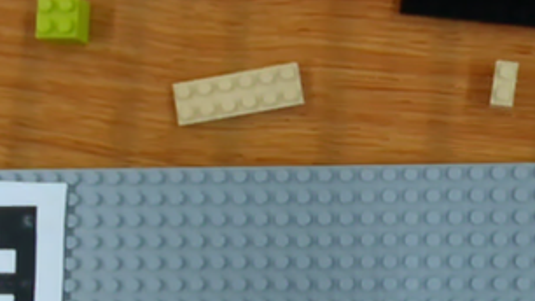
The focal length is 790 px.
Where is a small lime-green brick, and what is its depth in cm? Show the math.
Pixel: (63, 11)
Edges: (37, 15), (87, 20)
Size in the image = √((87 − 37)² + (20 − 15)²) = 50 px
Real size ≈ 1.9 cm
Distance from the camera = focal length × real size ÷ size in the image = 790 × 1.9 ÷ 50 = 30.0 cm
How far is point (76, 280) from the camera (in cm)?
29.8
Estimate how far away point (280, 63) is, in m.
0.301
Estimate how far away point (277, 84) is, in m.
0.297
